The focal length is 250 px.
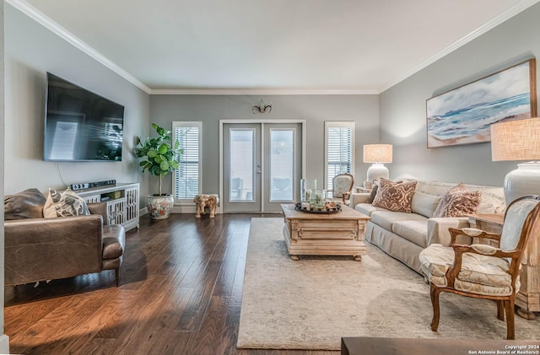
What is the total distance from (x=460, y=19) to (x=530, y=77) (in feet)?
3.20

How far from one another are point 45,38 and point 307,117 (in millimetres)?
4355

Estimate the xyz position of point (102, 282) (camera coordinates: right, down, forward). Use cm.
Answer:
(-158, 99, 240)

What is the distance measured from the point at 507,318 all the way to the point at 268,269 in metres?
1.84

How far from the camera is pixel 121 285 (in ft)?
7.69

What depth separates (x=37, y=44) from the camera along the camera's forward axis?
282 centimetres

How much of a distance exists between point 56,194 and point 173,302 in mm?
1494

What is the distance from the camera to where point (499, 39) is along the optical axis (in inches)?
111

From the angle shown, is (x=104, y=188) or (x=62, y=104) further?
(x=104, y=188)

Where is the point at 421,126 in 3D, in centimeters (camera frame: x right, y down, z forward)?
(249, -85, 418)

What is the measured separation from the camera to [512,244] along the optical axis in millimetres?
1670

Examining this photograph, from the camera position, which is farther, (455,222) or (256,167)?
(256,167)

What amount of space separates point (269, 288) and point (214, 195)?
3399 millimetres

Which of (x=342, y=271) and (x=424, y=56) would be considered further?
(x=424, y=56)

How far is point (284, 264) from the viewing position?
110 inches

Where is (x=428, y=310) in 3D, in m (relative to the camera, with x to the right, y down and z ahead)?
(1.19, 1.00, 1.92)

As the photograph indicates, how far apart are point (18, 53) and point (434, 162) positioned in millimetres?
5325

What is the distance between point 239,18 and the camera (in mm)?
2852

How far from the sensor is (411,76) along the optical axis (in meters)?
4.43

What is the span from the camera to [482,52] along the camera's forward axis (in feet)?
9.93

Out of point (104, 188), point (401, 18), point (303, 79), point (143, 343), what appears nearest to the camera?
point (143, 343)

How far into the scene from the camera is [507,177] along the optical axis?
211 centimetres

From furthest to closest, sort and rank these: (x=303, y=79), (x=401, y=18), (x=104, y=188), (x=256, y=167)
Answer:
(x=256, y=167)
(x=303, y=79)
(x=104, y=188)
(x=401, y=18)
